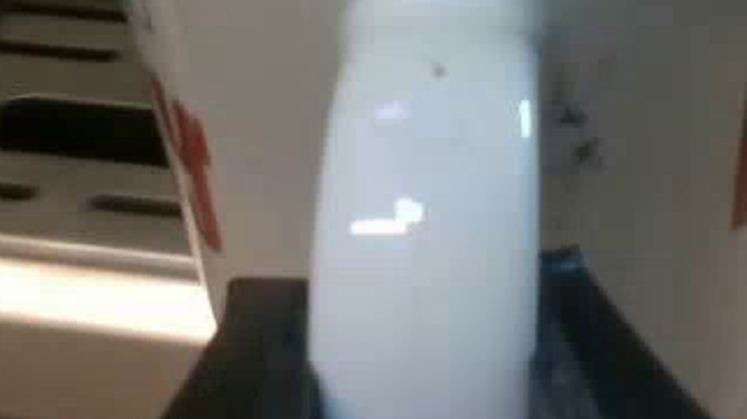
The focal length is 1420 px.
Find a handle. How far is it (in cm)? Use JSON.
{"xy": [429, 194], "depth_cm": 10.0}
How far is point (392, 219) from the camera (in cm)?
9.9
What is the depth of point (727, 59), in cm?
14.5
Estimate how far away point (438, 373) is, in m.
0.095
